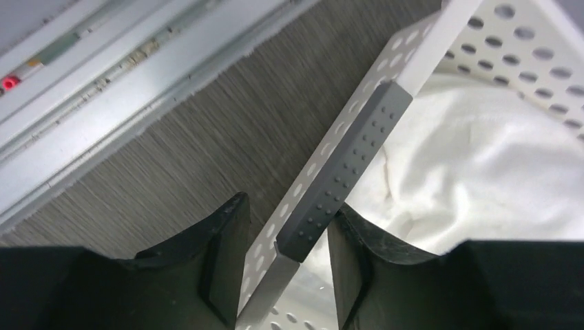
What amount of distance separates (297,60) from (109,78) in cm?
10.9

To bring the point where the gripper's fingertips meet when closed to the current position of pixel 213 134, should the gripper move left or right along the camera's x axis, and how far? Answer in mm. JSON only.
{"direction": "left", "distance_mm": 46}

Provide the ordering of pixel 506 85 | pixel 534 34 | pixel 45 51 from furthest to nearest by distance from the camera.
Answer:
pixel 506 85
pixel 45 51
pixel 534 34

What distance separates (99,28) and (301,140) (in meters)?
0.130

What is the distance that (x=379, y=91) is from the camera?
117 mm

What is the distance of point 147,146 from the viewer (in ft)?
0.583

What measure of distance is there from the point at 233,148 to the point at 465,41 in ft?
0.484

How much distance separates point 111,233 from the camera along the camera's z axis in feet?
0.600

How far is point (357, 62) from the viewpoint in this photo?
191 millimetres

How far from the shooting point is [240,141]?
18.8 cm

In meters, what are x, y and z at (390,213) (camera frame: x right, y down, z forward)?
(0.066, 0.031, 0.198)

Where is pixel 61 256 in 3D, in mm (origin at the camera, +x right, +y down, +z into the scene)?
(-26, 10, 34)

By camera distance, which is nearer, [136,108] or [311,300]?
[136,108]

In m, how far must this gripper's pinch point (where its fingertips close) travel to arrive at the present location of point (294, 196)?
0.030

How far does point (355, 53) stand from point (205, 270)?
0.536 ft

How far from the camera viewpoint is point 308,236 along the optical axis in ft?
0.397

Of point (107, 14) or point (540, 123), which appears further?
point (540, 123)

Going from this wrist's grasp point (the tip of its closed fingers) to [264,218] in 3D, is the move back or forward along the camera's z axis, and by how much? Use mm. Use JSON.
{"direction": "forward", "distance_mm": 51}

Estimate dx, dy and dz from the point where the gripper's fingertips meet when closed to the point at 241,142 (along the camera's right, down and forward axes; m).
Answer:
(-0.029, -0.033, 0.038)

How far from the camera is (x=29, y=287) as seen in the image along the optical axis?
0.103 ft

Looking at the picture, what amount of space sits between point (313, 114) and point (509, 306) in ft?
0.555

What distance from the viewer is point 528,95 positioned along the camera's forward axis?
18.0 centimetres

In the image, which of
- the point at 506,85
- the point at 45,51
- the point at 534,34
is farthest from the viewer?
the point at 506,85

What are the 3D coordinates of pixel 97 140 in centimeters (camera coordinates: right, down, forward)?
(-11.3, -1.5, 17.2)

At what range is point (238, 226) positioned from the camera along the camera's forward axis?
0.403 feet

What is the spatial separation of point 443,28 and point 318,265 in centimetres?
15.3

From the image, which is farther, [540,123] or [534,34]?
[540,123]
